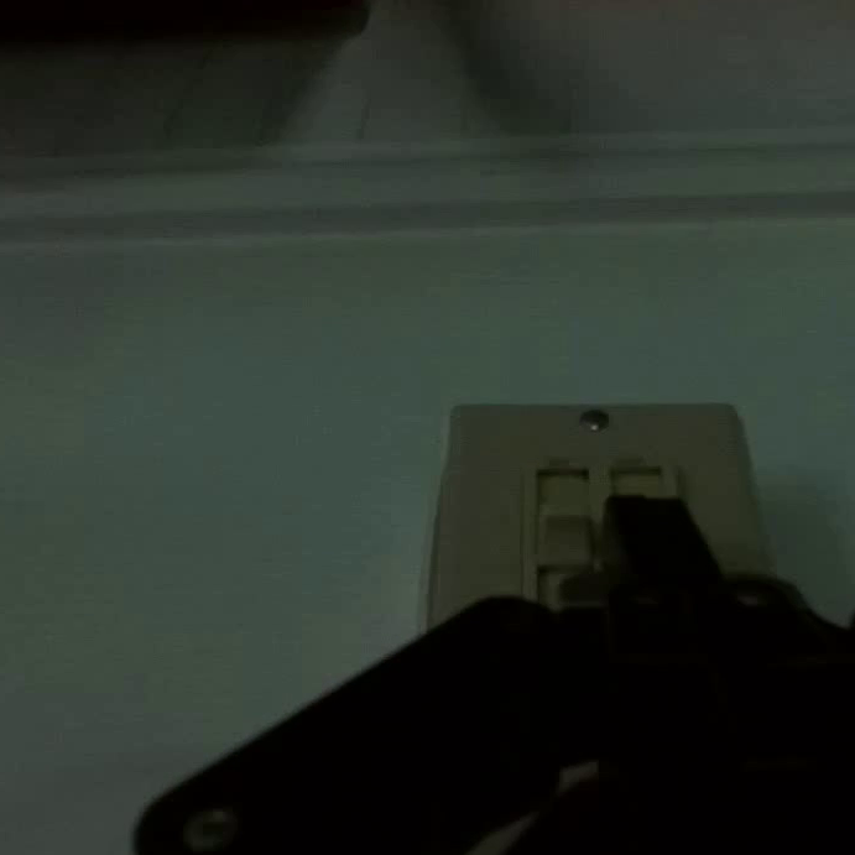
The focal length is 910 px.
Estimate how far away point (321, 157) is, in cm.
36.2
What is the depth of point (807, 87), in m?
0.381
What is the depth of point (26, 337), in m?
0.308
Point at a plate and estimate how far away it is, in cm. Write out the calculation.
Location: (491, 519)
Edges: (435, 517), (753, 475)
Size in the image = √((753 − 435)² + (517 − 475)²) = 321 px
Physical size ≈ 6.8 cm
Distance = focal length × physical size / size in the image = 910 × 6.8 / 321 = 19.3 cm
